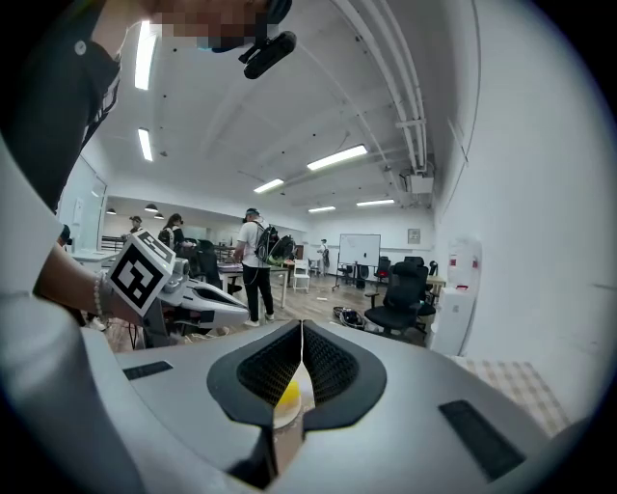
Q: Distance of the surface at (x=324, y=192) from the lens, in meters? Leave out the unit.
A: 5.18
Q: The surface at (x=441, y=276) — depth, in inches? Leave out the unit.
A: 104
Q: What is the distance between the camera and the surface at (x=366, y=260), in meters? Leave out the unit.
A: 3.96
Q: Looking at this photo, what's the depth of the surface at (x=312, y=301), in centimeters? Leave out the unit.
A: 323
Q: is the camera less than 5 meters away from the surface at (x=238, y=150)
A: Yes.
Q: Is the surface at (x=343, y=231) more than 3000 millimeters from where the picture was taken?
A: Yes.
